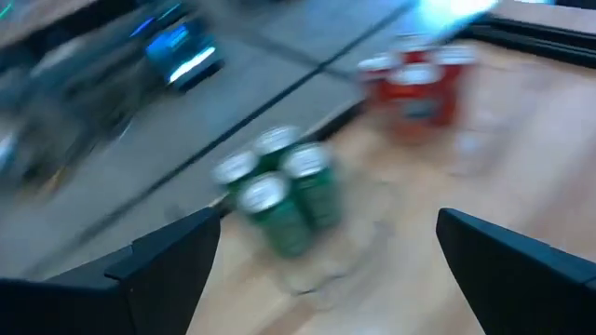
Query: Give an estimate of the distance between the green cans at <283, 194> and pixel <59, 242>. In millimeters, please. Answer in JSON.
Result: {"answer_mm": 2226}
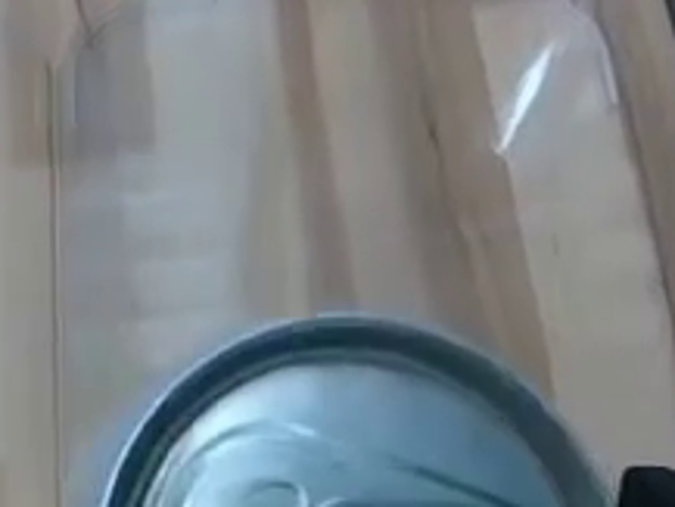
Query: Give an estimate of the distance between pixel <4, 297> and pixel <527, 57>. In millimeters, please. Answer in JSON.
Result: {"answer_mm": 154}
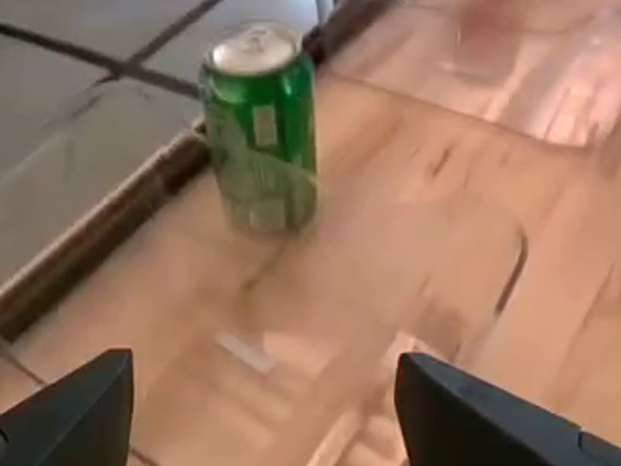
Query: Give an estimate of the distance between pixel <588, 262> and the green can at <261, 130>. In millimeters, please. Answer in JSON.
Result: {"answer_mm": 210}
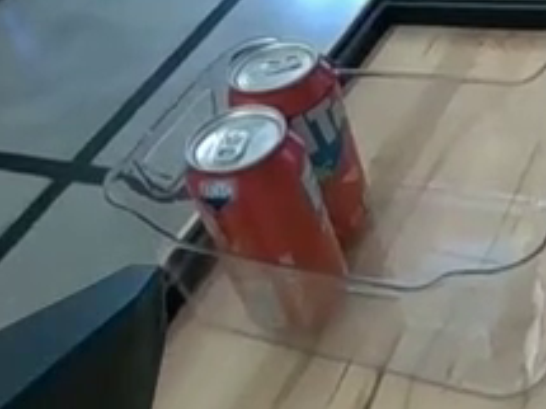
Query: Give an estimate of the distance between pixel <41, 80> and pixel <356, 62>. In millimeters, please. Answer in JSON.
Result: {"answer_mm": 2318}
